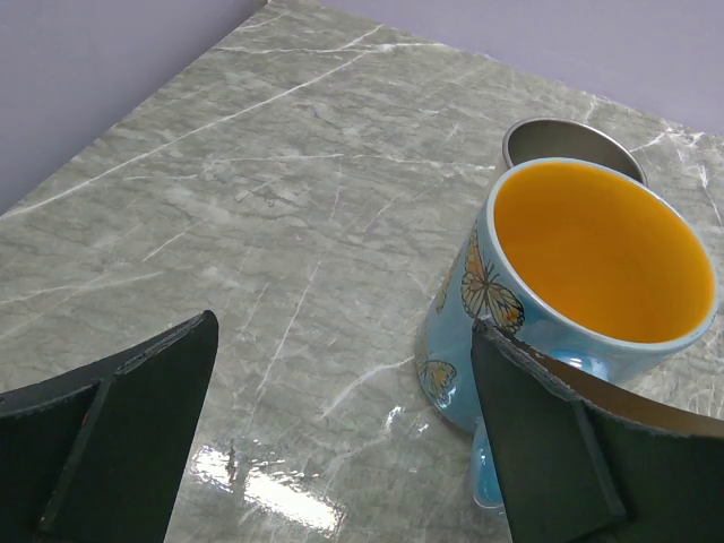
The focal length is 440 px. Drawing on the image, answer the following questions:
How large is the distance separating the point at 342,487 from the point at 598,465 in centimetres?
15.7

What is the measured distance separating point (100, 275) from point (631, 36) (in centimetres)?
46.8

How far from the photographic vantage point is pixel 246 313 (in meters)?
0.25

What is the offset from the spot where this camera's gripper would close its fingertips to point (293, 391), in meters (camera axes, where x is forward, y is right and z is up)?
(0.076, -0.028, -0.042)

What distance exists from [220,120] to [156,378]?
10.93 inches

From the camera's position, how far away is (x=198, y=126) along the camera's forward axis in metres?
0.33

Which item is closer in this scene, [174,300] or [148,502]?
[148,502]

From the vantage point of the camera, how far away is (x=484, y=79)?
42.4 centimetres

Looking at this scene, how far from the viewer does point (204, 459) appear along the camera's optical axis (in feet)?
0.66

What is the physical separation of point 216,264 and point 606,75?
40.5 centimetres

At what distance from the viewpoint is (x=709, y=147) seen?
16.13 inches

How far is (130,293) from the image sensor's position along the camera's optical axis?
0.24 m

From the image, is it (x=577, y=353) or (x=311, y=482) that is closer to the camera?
(x=577, y=353)

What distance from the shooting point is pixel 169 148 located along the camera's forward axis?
0.31m

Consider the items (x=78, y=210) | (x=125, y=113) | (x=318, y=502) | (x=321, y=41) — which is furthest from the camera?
(x=321, y=41)

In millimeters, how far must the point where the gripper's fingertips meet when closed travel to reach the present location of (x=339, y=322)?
104

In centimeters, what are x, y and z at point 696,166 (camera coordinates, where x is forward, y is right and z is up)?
(38.8, 29.8, 9.5)

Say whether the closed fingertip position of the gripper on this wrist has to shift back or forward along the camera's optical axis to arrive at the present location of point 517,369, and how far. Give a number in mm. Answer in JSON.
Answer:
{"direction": "back", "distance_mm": 44}

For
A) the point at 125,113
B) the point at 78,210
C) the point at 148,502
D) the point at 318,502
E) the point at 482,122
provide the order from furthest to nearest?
the point at 482,122 > the point at 125,113 > the point at 78,210 > the point at 318,502 > the point at 148,502

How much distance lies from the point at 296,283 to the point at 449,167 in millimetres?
159

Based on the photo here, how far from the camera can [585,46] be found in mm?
412

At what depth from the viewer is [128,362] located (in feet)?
0.33

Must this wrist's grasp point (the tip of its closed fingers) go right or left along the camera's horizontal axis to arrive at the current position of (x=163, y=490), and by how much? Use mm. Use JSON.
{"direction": "left", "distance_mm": 44}

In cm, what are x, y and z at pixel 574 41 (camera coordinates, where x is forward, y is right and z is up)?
(41.2, 20.1, 21.9)

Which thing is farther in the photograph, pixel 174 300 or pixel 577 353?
pixel 174 300

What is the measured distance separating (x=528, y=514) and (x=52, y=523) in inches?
3.70

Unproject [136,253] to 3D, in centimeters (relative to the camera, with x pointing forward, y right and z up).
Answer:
(26.0, -13.2, 1.2)
